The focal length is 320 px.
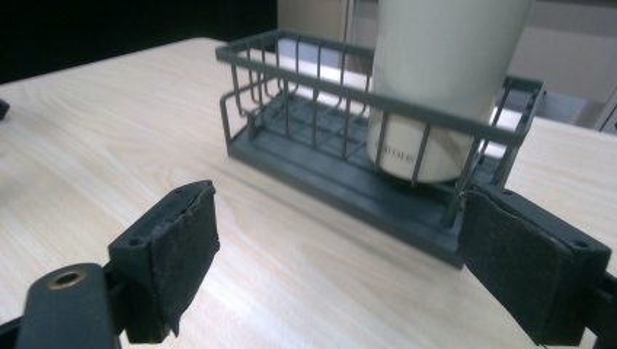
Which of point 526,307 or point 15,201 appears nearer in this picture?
point 526,307

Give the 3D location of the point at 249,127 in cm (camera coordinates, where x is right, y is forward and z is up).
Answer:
(-5.6, 30.2, 4.5)

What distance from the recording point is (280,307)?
192mm

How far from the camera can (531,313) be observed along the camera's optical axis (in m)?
0.072

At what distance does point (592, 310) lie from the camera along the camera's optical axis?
0.211 ft

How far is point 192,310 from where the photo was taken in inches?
7.46

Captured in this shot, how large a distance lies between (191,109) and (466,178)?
333 mm

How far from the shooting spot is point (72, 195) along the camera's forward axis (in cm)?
26.9

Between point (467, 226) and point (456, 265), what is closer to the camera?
point (467, 226)

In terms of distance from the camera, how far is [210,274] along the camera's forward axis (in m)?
0.210

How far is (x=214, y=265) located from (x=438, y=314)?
0.146m

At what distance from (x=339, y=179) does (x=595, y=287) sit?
0.663 ft

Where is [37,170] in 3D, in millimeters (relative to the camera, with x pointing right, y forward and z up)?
(-256, 297, 3)

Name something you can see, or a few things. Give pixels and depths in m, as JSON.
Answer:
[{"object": "basket", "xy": [379, 156], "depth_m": 0.220}]

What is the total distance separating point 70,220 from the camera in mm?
245

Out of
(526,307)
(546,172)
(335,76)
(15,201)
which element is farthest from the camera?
(335,76)

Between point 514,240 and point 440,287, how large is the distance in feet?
0.474

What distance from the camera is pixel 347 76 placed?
51.3 cm
